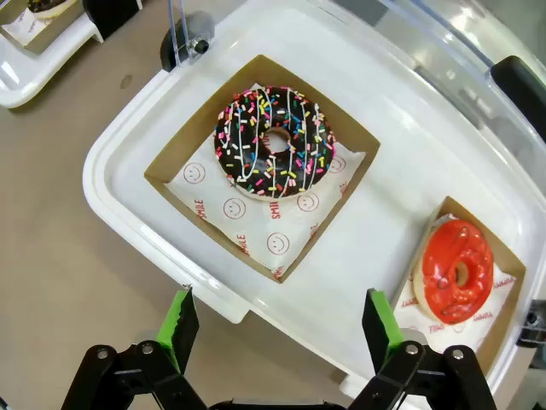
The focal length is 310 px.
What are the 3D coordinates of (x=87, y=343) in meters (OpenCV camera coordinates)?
(-0.162, 0.116, 0.217)

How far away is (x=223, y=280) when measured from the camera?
0.762 ft

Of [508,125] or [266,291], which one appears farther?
[508,125]

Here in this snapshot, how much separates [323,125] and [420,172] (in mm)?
116

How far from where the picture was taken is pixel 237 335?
23.7cm

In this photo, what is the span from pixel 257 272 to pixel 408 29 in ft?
0.957

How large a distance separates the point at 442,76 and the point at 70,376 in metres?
0.474

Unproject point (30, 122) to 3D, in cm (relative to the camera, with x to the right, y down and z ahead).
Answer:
(-25.1, -9.1, 23.8)

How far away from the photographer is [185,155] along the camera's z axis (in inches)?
9.45

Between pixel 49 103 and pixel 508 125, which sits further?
pixel 508 125

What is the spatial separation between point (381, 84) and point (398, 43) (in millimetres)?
54

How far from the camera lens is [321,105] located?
0.246 meters

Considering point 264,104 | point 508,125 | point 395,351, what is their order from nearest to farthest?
point 395,351, point 264,104, point 508,125

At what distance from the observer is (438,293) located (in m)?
0.229

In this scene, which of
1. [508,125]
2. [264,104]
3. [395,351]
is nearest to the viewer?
[395,351]

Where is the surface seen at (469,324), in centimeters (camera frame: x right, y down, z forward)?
(19.9, 11.5, 25.4)

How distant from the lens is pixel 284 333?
242 millimetres

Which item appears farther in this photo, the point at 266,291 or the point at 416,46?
the point at 416,46

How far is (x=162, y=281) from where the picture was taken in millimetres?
236

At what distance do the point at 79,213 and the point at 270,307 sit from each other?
18.3 cm

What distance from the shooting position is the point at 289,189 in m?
0.222

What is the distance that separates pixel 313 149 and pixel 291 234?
7.0cm

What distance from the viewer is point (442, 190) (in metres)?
0.276
